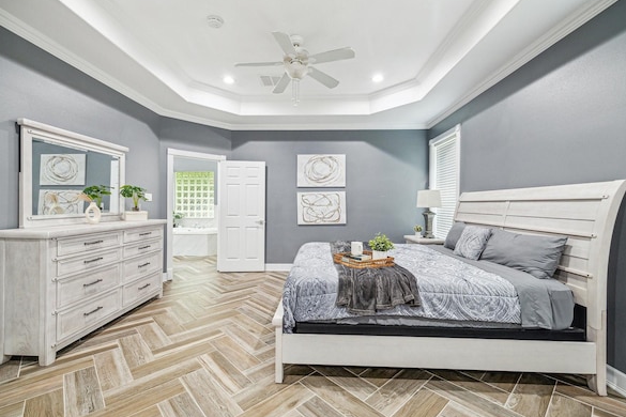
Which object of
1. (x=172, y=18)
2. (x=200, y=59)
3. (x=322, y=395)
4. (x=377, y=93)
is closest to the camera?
(x=322, y=395)

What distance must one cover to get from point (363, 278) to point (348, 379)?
72 cm

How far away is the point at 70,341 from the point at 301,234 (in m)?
3.31

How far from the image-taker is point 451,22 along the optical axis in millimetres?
2501

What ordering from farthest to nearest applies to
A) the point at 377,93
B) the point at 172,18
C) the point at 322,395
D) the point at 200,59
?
the point at 377,93
the point at 200,59
the point at 172,18
the point at 322,395

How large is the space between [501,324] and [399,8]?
267 centimetres

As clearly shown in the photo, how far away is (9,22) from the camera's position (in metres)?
2.01

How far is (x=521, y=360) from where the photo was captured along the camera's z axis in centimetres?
182

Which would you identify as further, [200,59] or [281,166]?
[281,166]

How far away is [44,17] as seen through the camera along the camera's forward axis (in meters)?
2.04

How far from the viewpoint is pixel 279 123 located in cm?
474

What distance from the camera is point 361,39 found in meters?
2.77

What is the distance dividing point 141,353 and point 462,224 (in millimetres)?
3585

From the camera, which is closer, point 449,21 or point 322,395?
point 322,395

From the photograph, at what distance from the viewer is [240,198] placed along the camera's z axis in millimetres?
4659

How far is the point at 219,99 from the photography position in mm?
4094

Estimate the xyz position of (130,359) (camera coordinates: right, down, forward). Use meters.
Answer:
(-1.45, 1.20, 2.07)

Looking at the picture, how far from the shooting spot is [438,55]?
3.01m

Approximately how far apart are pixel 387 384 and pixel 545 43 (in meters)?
3.12

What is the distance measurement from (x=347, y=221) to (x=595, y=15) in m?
3.67

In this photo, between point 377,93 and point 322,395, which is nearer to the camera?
point 322,395

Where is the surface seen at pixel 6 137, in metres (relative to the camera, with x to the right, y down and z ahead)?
(-2.47, -0.58, 2.05)

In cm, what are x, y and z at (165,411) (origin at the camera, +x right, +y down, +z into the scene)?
(-89, 121, 157)
